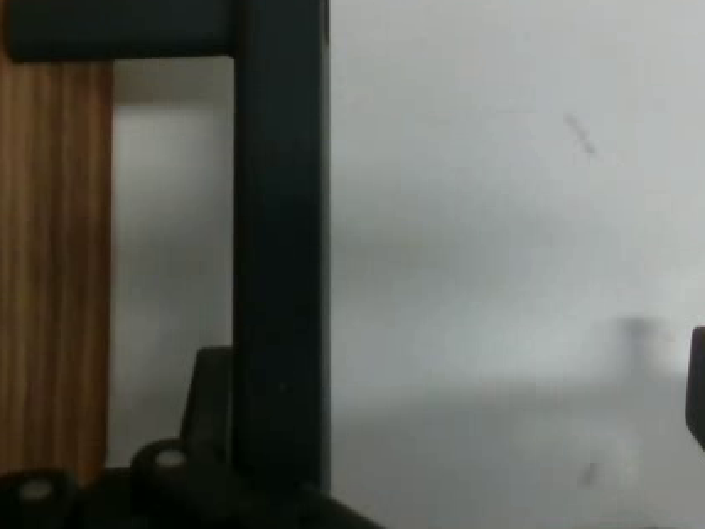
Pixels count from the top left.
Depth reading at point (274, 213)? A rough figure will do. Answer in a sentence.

The distance between the lens and point (274, 213) is 15 centimeters.

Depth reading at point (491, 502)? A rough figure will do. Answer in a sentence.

The distance between the lens and point (491, 502) is 21 centimeters.

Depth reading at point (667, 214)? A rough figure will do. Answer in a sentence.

The distance between the lens and point (667, 214) is 21 centimeters.

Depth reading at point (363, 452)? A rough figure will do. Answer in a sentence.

The distance between the lens and point (363, 452) is 21 centimeters.

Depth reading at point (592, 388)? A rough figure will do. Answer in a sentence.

The distance between the lens and point (592, 388) is 21 centimeters.

